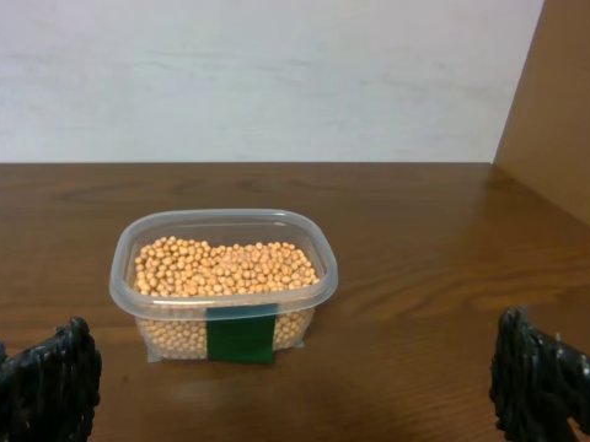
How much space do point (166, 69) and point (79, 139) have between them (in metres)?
0.156

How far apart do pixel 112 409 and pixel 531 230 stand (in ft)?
1.647

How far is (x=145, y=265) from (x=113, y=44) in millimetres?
358

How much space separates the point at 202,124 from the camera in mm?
579

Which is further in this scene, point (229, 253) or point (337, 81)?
point (337, 81)

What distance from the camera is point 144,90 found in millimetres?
538

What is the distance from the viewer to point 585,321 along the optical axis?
1.200 feet

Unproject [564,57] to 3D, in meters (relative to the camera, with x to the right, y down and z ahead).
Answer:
(0.398, -0.243, 0.590)

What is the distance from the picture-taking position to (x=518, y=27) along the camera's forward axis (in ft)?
2.069

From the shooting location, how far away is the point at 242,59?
552 millimetres

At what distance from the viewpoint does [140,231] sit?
0.309 meters

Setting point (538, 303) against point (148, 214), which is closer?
point (538, 303)

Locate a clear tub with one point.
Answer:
(224, 285)

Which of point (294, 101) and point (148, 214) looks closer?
point (148, 214)

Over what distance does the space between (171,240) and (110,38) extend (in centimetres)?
33.3

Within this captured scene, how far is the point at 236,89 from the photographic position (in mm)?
568

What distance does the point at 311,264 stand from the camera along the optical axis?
305 millimetres

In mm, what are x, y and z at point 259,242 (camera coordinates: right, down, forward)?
(-30, 18, 342)
